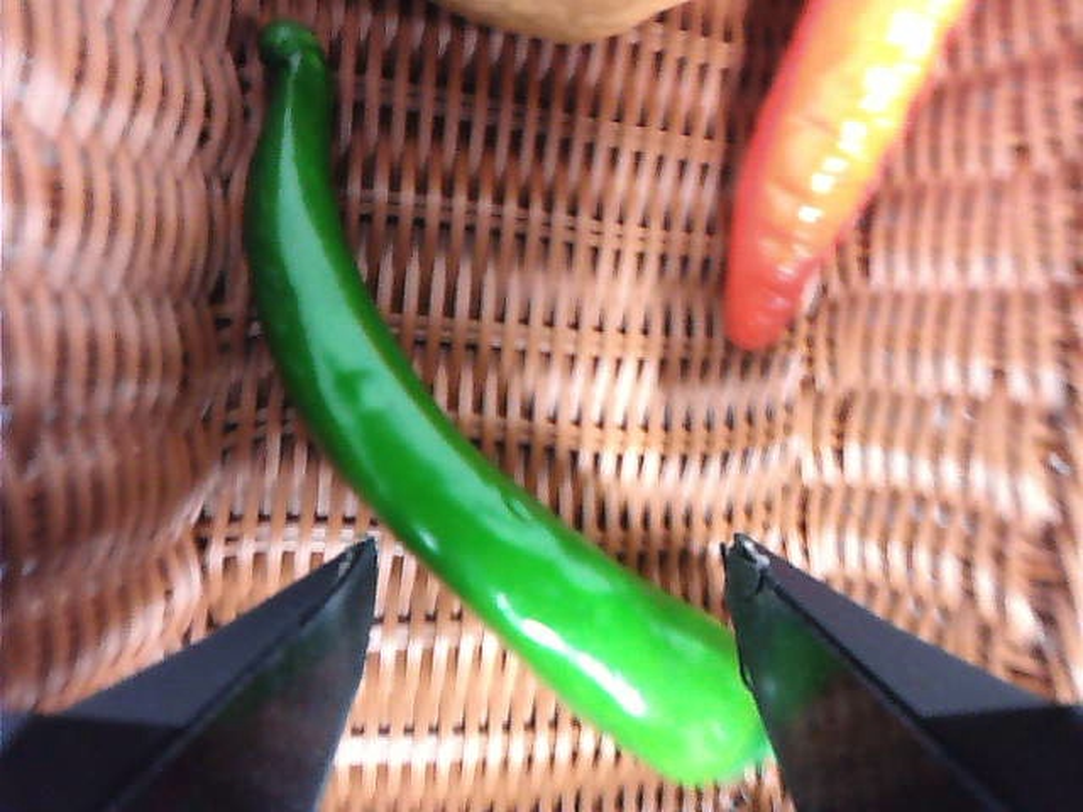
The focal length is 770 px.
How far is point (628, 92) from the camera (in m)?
0.168
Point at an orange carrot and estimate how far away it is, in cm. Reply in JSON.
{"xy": [831, 142], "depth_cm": 15.2}
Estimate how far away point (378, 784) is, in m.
0.162
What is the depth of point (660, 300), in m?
0.175
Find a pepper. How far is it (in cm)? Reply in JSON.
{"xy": [444, 491], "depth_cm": 13.6}
